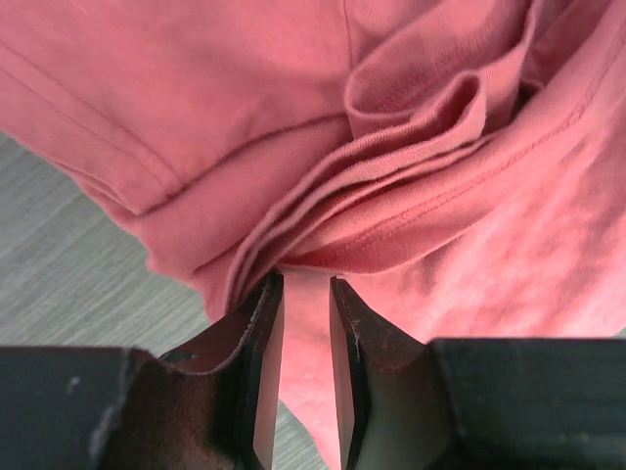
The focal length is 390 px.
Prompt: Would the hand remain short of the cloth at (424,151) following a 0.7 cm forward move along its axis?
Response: yes

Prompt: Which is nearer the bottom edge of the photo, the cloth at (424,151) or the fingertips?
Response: the fingertips

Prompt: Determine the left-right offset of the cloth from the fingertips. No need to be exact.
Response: right: 4 cm

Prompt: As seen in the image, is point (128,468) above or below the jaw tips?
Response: below

